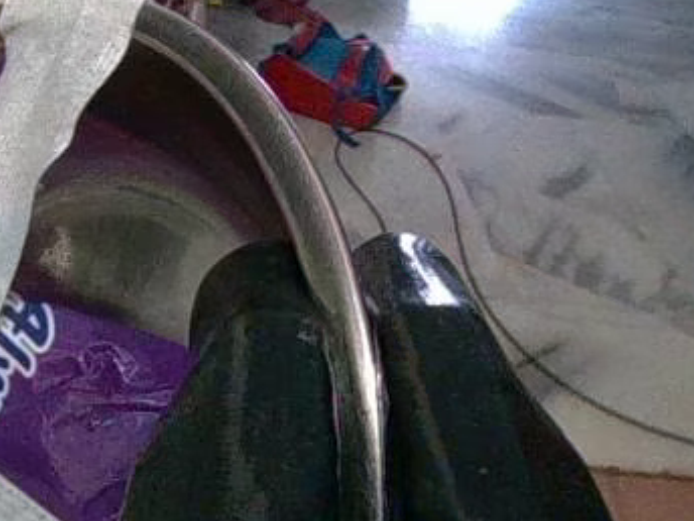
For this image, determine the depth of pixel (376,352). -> 3.0 inches.
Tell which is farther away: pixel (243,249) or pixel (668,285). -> Pixel (668,285).
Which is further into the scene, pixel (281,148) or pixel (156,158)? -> Pixel (156,158).
